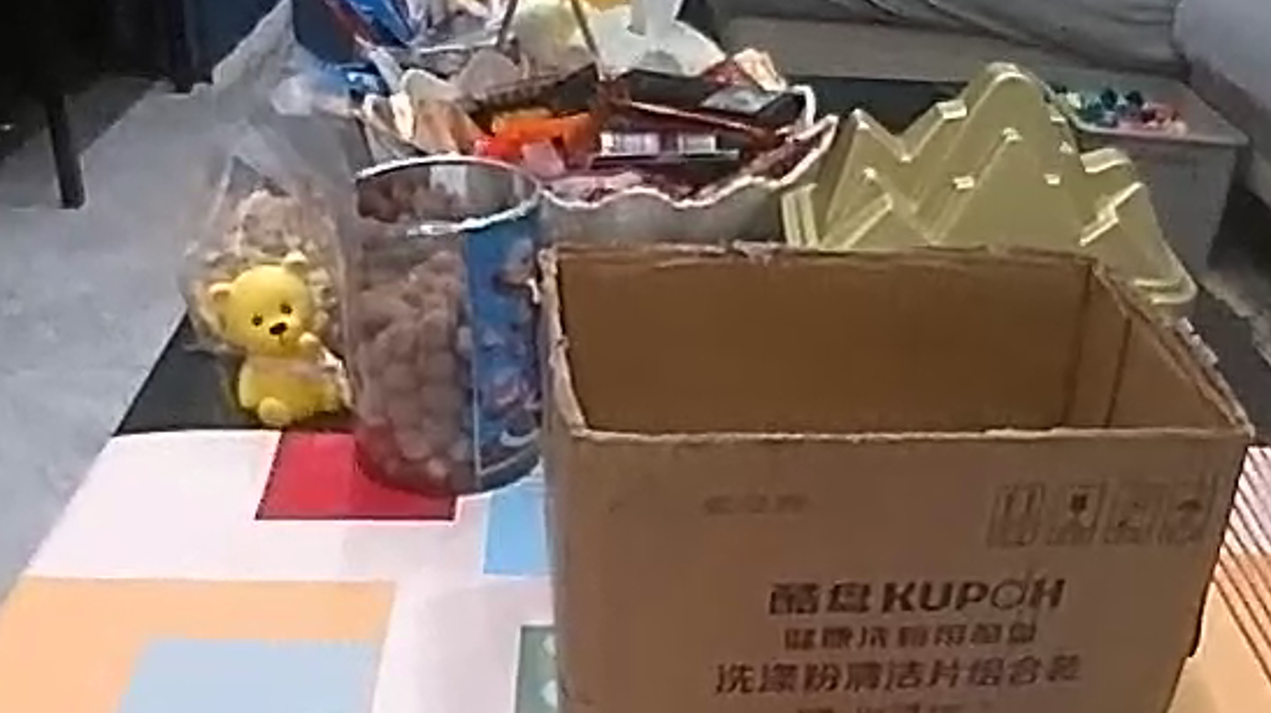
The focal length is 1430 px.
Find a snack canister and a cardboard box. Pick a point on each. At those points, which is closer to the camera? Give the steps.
Snack canister: at (449, 349), depth ≈ 65.6 cm
Cardboard box: at (863, 507), depth ≈ 44.4 cm
Depths: 44.4 < 65.6
Closer: cardboard box
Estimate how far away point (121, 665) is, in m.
0.588
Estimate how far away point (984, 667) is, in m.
0.483
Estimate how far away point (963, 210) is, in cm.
65.5
